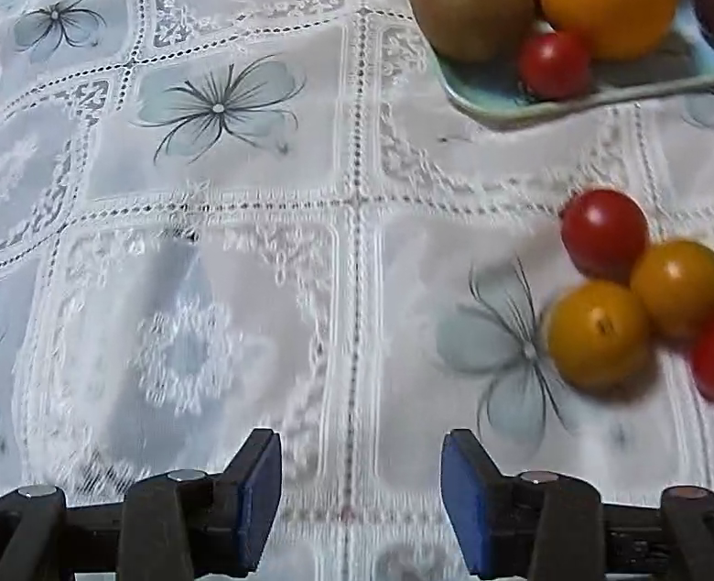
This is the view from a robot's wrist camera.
From the viewpoint of this shot, is the point at (330, 561) under 0.3 m away? Write 1 for yes and 0 for no. Answer: 1
Has the point at (260, 132) got more than 0.2 m of space between it and the camera? Write 1 for yes and 0 for no. Answer: 1
What is the distance between the camera and the point at (33, 328)? Answer: ~0.264 m
Depth reading at the point at (658, 533)? Answer: ~0.089 m
I'd like the distance from the camera to the point at (656, 496). Answer: ~0.220 m
please estimate depth for the point at (84, 180) Answer: ~0.296 m
